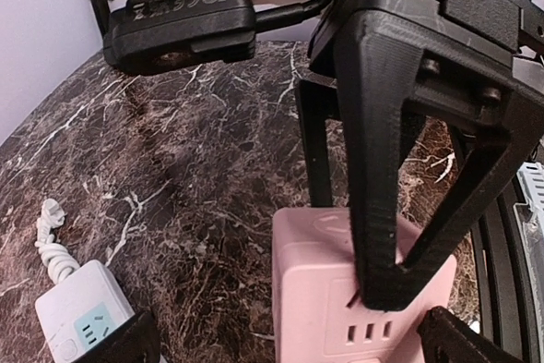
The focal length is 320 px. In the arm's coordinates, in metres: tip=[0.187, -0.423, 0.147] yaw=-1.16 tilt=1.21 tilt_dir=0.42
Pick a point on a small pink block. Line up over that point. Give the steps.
Small pink block: at (330, 340)
Where the gripper would land: (295, 331)
Gap right in the image ~ 0.010 m
Gap up in the image ~ -0.003 m
Image right, in the arm's axes = (cos(yaw), sin(yaw)) = (cos(-1.16), sin(-1.16)) = (0.399, -0.917)
Image up, in the arm's axes = (-sin(yaw), cos(yaw)) = (0.917, 0.399)
Move = gap right * image right + gap up * image up = 0.010 * (0.399, -0.917) + (-0.003) * (0.917, 0.399) = (0.001, -0.010) m
Target = tip + move = (0.187, -0.423) + (0.001, -0.010) = (0.188, -0.433) m
Length of the move = sqrt(0.001**2 + (-0.010)**2) = 0.010 m
Lined up to begin with (within 0.02 m)? 0.010 < 0.02, so yes
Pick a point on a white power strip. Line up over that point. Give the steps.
White power strip: at (87, 306)
Where the gripper would land: (295, 331)
Gap right in the image ~ -0.164 m
Gap up in the image ~ 0.033 m
Image right, in the arm's axes = (cos(yaw), sin(yaw)) = (cos(-1.16), sin(-1.16)) = (0.399, -0.917)
Image up, in the arm's axes = (-sin(yaw), cos(yaw)) = (0.917, 0.399)
Move = gap right * image right + gap up * image up = -0.164 * (0.399, -0.917) + 0.033 * (0.917, 0.399) = (-0.035, 0.164) m
Target = tip + move = (0.187, -0.423) + (-0.035, 0.164) = (0.152, -0.259) m
Length of the move = sqrt((-0.035)**2 + 0.164**2) = 0.168 m
Lined up to begin with (within 0.02 m)? 0.168 >= 0.02, so no
